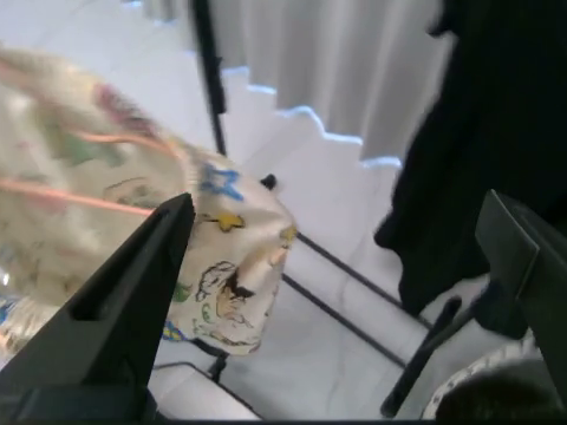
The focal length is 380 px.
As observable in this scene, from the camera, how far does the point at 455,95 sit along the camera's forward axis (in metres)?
0.577

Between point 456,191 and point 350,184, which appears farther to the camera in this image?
point 350,184

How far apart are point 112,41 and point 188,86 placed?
464 mm

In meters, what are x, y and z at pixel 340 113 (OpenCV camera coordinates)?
(0.213, -0.365, 1.406)

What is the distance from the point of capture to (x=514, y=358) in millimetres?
626

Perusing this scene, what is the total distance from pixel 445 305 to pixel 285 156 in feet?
2.476

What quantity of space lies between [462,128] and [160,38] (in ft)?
5.276

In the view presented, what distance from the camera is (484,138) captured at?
46.7 centimetres

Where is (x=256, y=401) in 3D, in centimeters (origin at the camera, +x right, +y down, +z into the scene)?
(-6.8, 49.4, 100.0)

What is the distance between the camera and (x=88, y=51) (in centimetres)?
172.3

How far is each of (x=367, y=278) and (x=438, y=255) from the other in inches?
23.15

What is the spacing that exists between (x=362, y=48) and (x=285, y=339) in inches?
36.17

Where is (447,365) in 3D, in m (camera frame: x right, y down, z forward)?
(0.460, 0.430, 1.043)

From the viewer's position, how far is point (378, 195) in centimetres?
134.2

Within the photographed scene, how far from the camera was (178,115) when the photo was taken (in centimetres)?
153.6

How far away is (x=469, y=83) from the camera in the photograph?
52.4cm

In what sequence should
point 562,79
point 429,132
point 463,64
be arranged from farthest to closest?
point 429,132
point 463,64
point 562,79

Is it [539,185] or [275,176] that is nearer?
[539,185]

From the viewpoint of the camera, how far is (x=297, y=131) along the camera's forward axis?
4.898 feet

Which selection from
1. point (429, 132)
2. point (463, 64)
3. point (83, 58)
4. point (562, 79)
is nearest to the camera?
point (562, 79)

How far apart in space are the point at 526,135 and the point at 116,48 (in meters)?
1.794

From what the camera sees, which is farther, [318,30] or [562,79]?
[318,30]

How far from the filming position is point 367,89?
1295 millimetres
